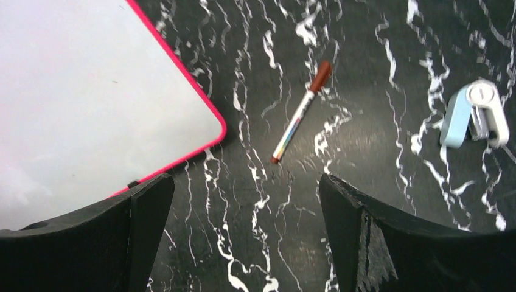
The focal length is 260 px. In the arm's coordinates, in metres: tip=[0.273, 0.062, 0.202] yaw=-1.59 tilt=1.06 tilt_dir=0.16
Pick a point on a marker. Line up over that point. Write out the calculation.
Marker: pixel (325, 68)
Going straight down, the gripper lands at: (295, 185)
Error right in the image ~ 0.042 m
Error up in the image ~ 0.142 m
Image right, in the arm's axes = (cos(yaw), sin(yaw)) = (cos(-1.59), sin(-1.59)) = (-0.019, -1.000)
Image up, in the arm's axes = (-sin(yaw), cos(yaw)) = (1.000, -0.019)
Move = error right * image right + error up * image up = 0.042 * (-0.019, -1.000) + 0.142 * (1.000, -0.019) = (0.141, -0.045) m
Goal = tip + move = (0.273, 0.062) + (0.141, -0.045) = (0.414, 0.017) m
Distance to move = sqrt(0.141**2 + (-0.045)**2) = 0.148 m
Lined up to begin with (within 0.02 m)? 0.148 >= 0.02, so no
